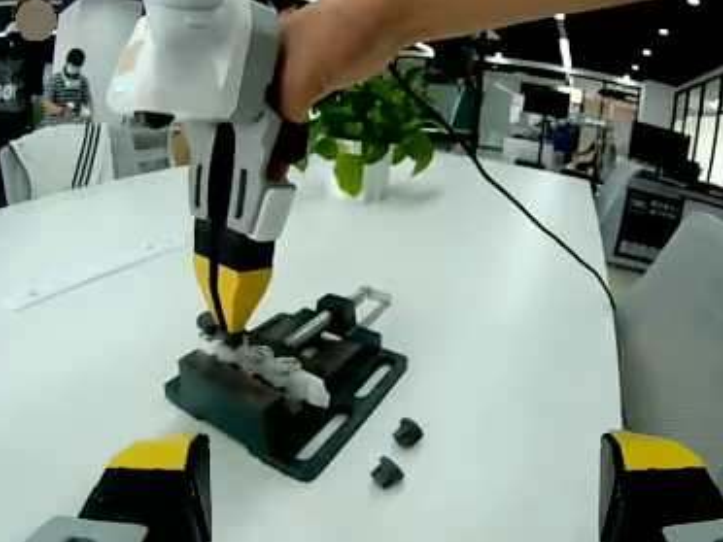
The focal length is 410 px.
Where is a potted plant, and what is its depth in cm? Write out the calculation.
Position in the image: (364, 123)
Edges: (333, 160), (420, 105)
Apparent size = √((420 - 333)² + (160 - 105)²) = 103 px
Physical size ≈ 21.6 cm
Depth = focal length · physical size / apparent size = 410 · 21.6 / 103 = 86.0 cm
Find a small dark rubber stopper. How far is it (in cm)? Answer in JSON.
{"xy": [389, 473], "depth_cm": 22.0}
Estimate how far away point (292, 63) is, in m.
0.18
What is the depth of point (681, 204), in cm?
245.7
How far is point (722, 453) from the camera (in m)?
0.18
